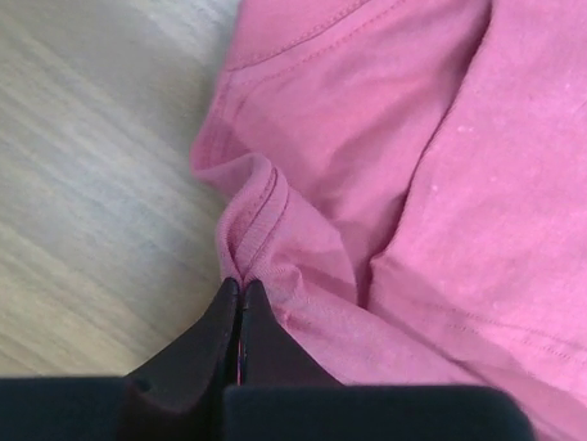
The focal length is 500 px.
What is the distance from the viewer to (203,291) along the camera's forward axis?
21.1cm

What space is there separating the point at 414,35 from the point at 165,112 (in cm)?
9.5

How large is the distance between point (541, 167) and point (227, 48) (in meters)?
0.132

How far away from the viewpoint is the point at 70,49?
0.177 m

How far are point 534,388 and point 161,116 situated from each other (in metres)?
0.206

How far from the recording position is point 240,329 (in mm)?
105

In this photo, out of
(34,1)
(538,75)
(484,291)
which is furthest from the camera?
(484,291)

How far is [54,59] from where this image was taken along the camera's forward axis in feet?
0.582

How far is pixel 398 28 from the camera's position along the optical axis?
184 mm

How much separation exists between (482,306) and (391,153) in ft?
0.267

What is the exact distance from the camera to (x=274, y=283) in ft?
0.526

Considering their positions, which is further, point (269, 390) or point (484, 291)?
point (484, 291)

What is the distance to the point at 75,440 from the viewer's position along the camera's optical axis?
3.0 centimetres

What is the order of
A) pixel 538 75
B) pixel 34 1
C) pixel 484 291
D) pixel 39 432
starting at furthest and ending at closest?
pixel 484 291
pixel 538 75
pixel 34 1
pixel 39 432

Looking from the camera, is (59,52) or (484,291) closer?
(59,52)

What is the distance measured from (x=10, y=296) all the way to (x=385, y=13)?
7.30 inches

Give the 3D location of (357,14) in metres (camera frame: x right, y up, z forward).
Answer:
(0.023, 0.073, 0.181)

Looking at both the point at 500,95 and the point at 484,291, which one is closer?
the point at 500,95

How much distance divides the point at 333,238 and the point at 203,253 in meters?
0.056

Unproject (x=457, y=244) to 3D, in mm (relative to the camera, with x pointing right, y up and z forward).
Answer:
(67, -10, 210)

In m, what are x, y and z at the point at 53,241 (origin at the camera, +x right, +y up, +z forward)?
(-0.097, -0.008, 0.197)

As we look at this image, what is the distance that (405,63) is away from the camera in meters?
0.186

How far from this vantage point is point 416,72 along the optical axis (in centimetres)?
18.9
